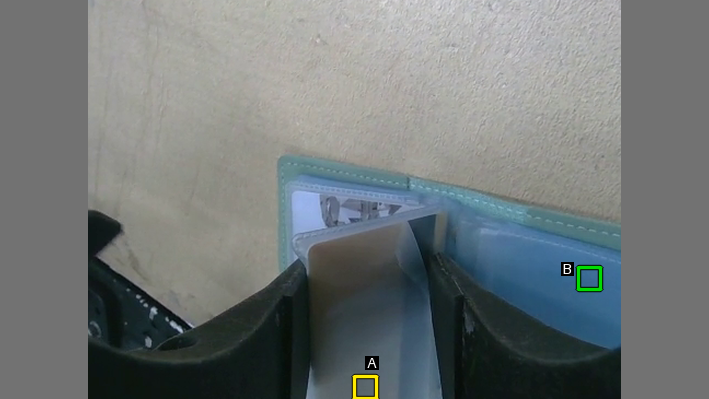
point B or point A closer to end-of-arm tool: point A
